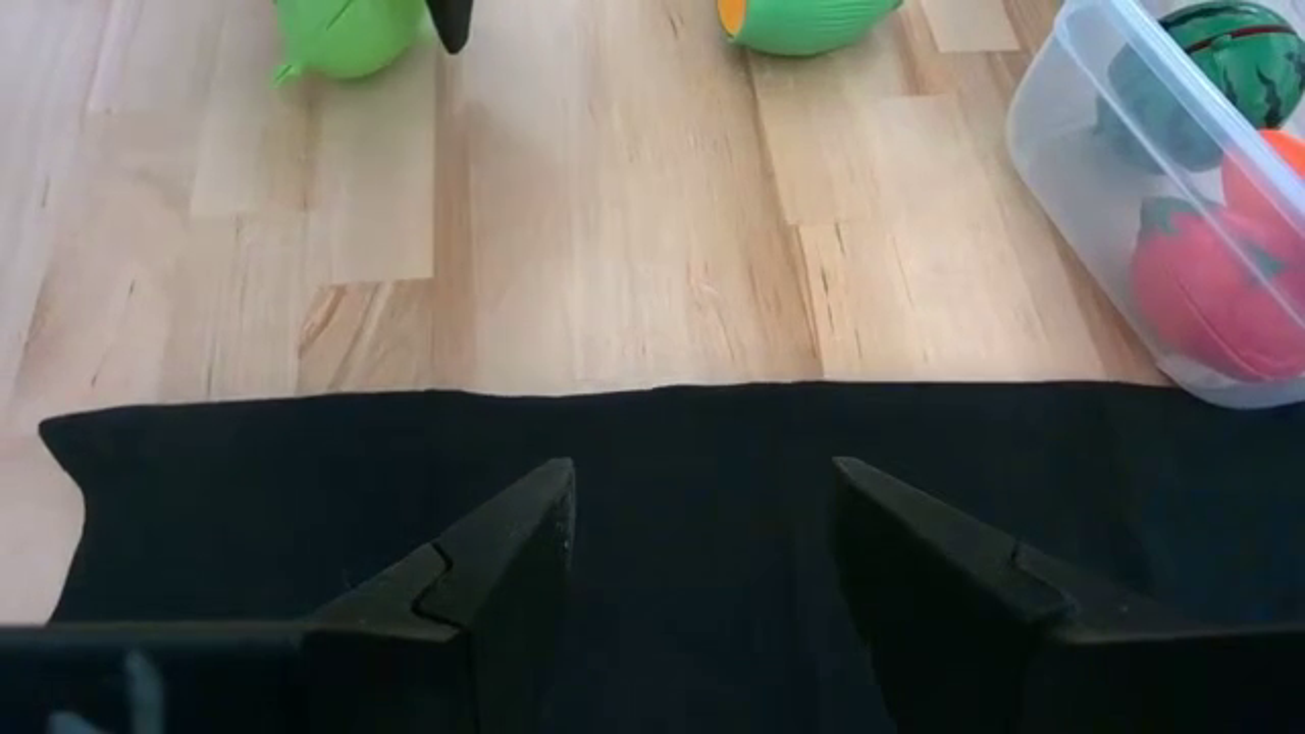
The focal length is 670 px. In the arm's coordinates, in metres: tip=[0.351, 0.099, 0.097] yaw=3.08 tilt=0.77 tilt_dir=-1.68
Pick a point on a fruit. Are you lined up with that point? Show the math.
Fruit: at (1216, 286)
Spot straight below the gripper: (668, 564)
Error right in the picture ≈ 0.181 m
Error up in the picture ≈ 0.086 m
Picture right, in the arm's axes = (cos(yaw), sin(yaw)) = (cos(3.08), sin(3.08)) = (-0.998, 0.062)
Picture up, in the arm's axes = (-sin(yaw), cos(yaw)) = (-0.062, -0.998)
Move = error right × picture right + error up × picture up = 0.181 × (-0.998, 0.062) + 0.086 × (-0.062, -0.998) = (-0.186, -0.075) m
Target = tip + move = (0.351, 0.099) + (-0.186, -0.075) = (0.165, 0.024) m
Length of the move = √((-0.186)² + (-0.075)²) = 0.201 m
Lined up (within 0.02 m)? 0.201 ≥ 0.02, so no
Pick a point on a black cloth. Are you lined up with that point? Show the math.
Black cloth: at (259, 500)
Spot straight below the gripper: (668, 564)
Error right in the picture ≈ -0.121 m
Error up in the picture ≈ 0.015 m
Picture right, in the arm's axes = (cos(yaw), sin(yaw)) = (cos(3.08), sin(3.08)) = (-0.998, 0.062)
Picture up, in the arm's axes = (-sin(yaw), cos(yaw)) = (-0.062, -0.998)
Move = error right × picture right + error up × picture up = -0.121 × (-0.998, 0.062) + 0.015 × (-0.062, -0.998) = (0.120, -0.022) m
Target = tip + move = (0.351, 0.099) + (0.120, -0.022) = (0.471, 0.077) m
Length of the move = √(0.120² + (-0.022)²) = 0.122 m
Lined up (within 0.02 m)? 0.122 ≥ 0.02, so no
